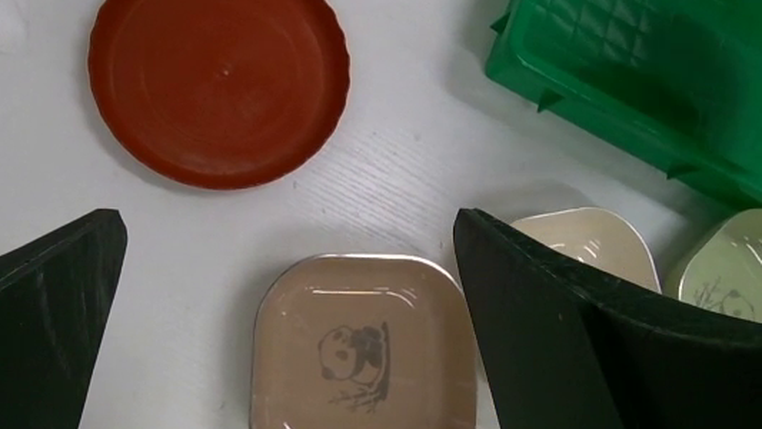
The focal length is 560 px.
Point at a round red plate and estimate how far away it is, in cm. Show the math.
Location: (220, 59)
Opposite edges: (89, 66), (348, 66)
Apparent size = 348 - 89 = 259 px
Real size ~ 17.3 cm
Distance = focal length * real size / apparent size = 560 * 17.3 / 259 = 37.4 cm
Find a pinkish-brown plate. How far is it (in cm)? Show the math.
Location: (363, 393)
Opposite edges: (253, 375), (475, 375)
Apparent size = 475 - 253 = 222 px
Real size ~ 14.0 cm
Distance = focal length * real size / apparent size = 560 * 14.0 / 222 = 35.3 cm
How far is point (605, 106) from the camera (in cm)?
37.6
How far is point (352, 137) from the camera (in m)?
0.399
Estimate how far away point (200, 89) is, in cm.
37.8
